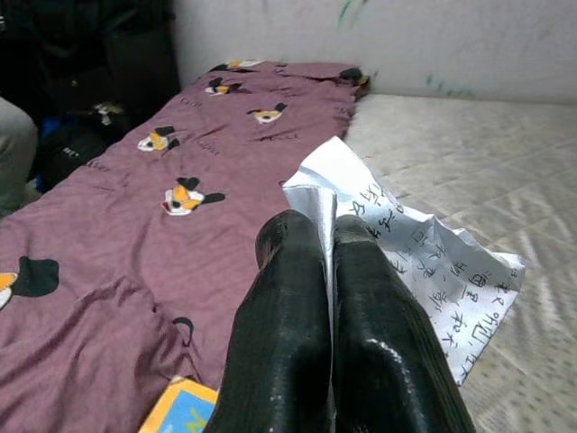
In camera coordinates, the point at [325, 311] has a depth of 0.06 m.
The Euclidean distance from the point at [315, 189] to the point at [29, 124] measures 1.25 m.
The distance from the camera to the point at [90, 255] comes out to 0.64 m.
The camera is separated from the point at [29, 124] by 1.06 m.
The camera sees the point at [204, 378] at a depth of 0.45 m.
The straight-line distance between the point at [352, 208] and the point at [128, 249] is 0.62 m.
